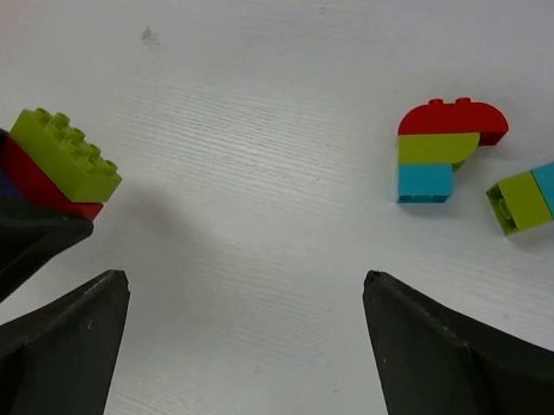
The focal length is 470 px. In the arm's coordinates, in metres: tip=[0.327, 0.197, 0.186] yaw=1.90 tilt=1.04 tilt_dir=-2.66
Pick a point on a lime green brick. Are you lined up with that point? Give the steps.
Lime green brick: pixel (73, 163)
Going straight down, the gripper lands at: (316, 288)
Gap right in the picture ≈ -0.116 m
Gap up in the picture ≈ 0.067 m
Picture right, in the arm's axes = (cos(yaw), sin(yaw)) = (cos(1.90), sin(1.90)) = (-0.323, 0.946)
Picture up, in the arm's axes = (-sin(yaw), cos(yaw)) = (-0.946, -0.323)
Move = gap right × picture right + gap up × picture up = -0.116 × (-0.323, 0.946) + 0.067 × (-0.946, -0.323) = (-0.026, -0.131) m
Goal = tip + move = (0.327, 0.197) + (-0.026, -0.131) = (0.301, 0.066) m
Distance to move = √((-0.026)² + (-0.131)²) = 0.134 m
Lined up (within 0.02 m)? 0.134 ≥ 0.02, so no
